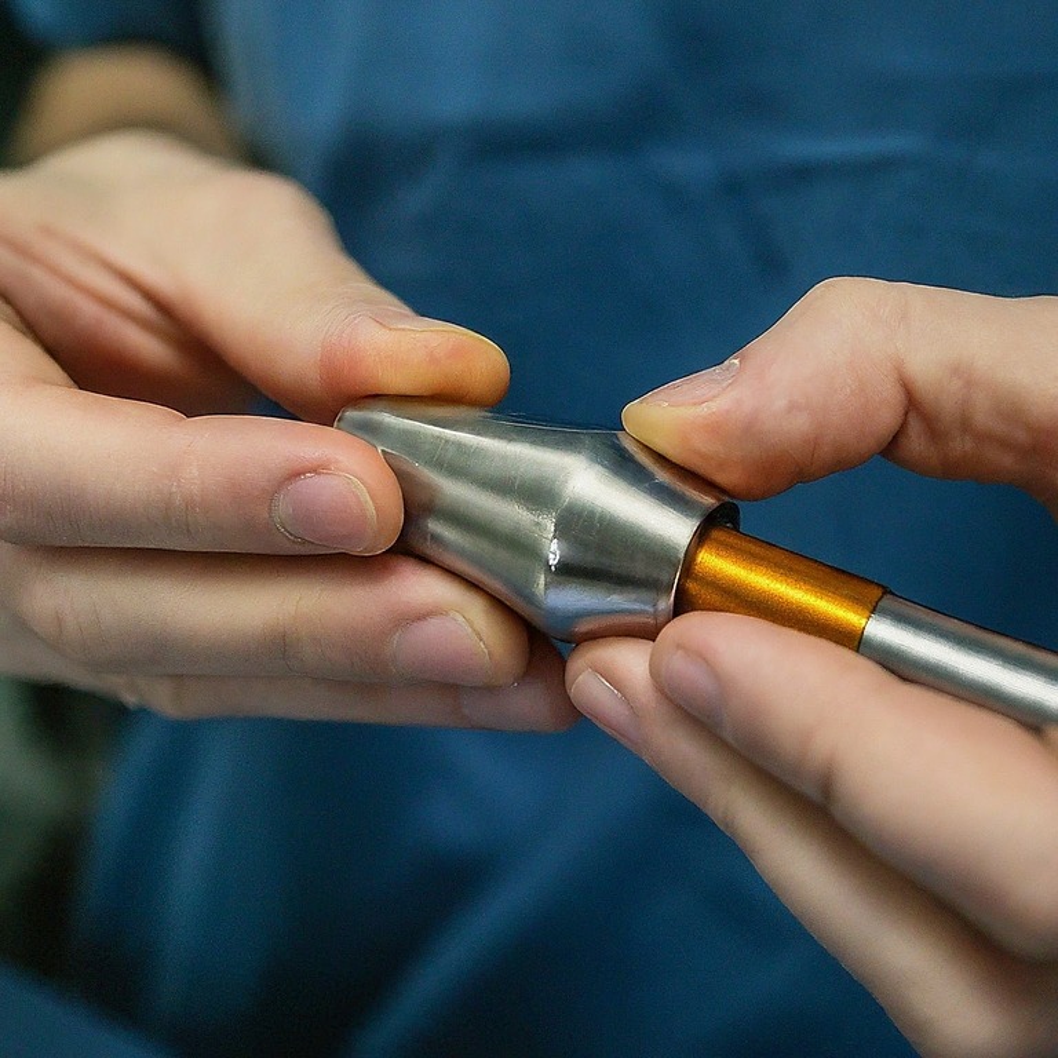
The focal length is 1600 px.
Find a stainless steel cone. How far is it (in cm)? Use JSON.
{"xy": [542, 513], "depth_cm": 19.4}
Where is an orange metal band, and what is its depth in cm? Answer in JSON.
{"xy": [777, 586], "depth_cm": 19.4}
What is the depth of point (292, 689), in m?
0.24
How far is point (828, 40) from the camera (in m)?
0.25
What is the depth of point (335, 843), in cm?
27.4
